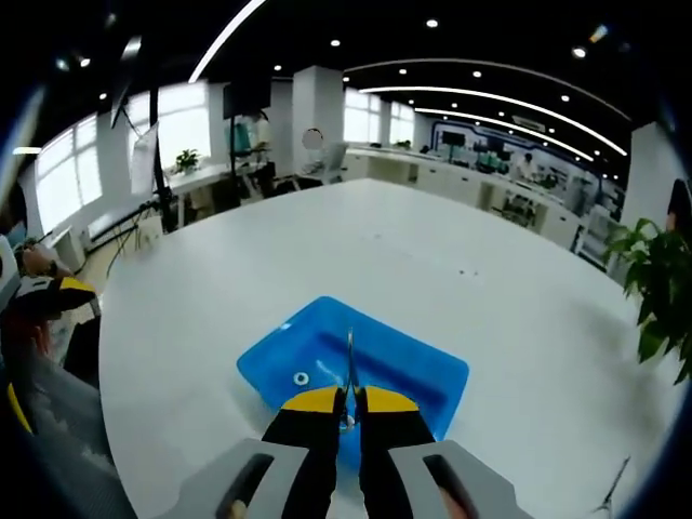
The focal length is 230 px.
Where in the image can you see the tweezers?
(348, 358)

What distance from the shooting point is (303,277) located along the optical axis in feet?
1.192

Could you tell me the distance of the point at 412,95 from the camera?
4.429m

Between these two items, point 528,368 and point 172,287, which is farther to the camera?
point 172,287

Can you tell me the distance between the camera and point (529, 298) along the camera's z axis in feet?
1.078

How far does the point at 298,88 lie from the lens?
9.620 ft

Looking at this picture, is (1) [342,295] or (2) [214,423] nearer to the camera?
(2) [214,423]

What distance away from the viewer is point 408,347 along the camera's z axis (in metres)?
0.200

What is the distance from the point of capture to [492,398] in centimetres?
18.7

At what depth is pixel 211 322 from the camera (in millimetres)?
268

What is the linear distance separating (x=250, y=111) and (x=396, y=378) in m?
1.876

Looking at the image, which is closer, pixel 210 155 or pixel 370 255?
pixel 370 255

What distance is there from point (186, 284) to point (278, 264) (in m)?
0.177

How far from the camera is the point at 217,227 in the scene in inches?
21.37

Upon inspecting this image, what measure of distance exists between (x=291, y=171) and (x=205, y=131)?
200.4cm

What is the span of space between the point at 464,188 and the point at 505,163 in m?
3.384

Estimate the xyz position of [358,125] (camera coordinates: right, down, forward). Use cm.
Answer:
(25.3, -372.1, 468.6)

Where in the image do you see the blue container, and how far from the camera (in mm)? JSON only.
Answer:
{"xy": [424, 367], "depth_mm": 196}

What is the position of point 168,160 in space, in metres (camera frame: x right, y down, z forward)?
(-3.045, -2.000, 2.584)
